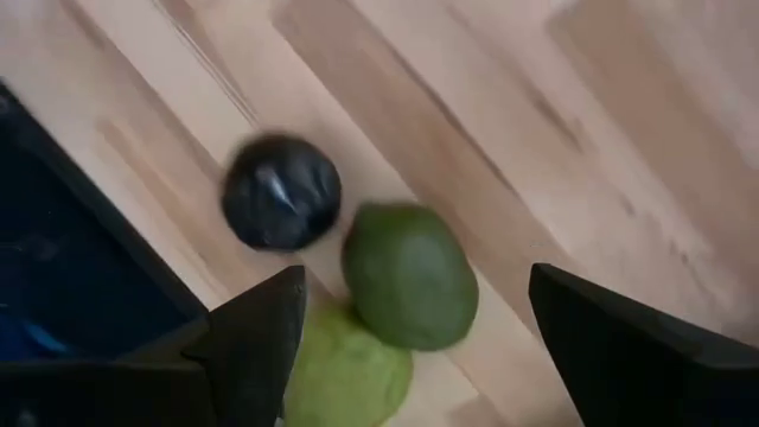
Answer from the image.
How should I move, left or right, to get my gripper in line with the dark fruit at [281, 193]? left
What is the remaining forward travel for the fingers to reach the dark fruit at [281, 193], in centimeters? 8
